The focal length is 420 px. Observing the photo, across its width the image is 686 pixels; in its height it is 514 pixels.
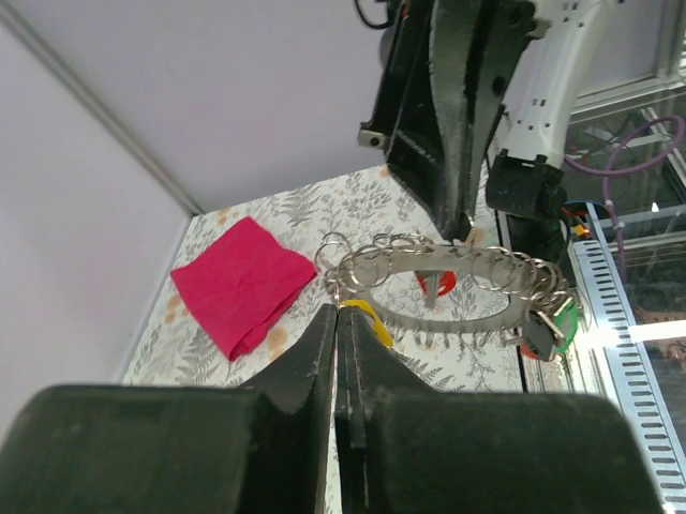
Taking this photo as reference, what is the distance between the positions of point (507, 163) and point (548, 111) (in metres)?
0.07

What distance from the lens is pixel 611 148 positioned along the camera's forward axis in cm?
65.6

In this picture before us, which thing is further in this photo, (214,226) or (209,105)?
(214,226)

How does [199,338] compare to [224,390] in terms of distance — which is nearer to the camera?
[224,390]

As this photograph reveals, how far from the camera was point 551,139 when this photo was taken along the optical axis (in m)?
0.48

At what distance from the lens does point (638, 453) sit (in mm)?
31

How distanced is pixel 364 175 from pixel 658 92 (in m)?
0.52

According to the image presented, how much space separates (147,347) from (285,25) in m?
0.65

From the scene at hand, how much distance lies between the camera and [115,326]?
82.5 centimetres

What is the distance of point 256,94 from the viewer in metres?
0.82

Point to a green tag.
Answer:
(563, 322)

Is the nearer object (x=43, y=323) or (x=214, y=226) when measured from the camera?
(x=43, y=323)

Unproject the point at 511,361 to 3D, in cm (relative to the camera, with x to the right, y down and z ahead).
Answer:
(20.6, 12.2, 51.3)

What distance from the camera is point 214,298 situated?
79.1cm

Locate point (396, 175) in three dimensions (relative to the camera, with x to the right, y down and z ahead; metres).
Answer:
(0.029, -0.051, 0.242)

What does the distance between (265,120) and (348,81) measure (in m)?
0.20

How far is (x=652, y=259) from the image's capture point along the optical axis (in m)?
0.52

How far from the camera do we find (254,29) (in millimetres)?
722

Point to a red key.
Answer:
(445, 283)
